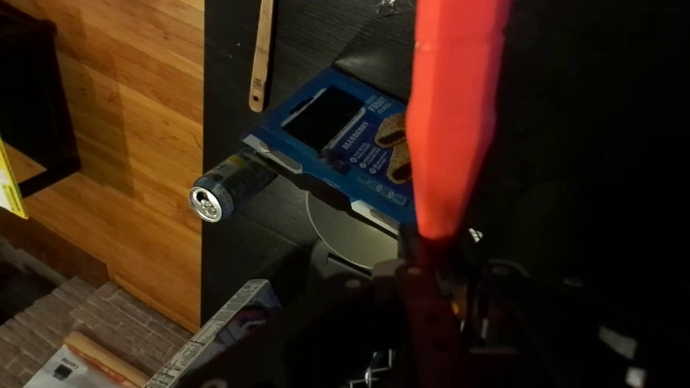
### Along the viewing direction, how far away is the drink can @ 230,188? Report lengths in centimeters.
About 59.2 cm.

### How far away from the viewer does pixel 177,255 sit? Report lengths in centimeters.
About 269.8 cm from the camera.

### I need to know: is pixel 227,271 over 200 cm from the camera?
no

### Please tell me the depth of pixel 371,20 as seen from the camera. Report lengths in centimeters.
Maybe 48.5 cm.

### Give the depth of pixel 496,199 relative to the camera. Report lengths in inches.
The depth is 20.6 in.

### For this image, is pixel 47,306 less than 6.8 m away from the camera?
yes

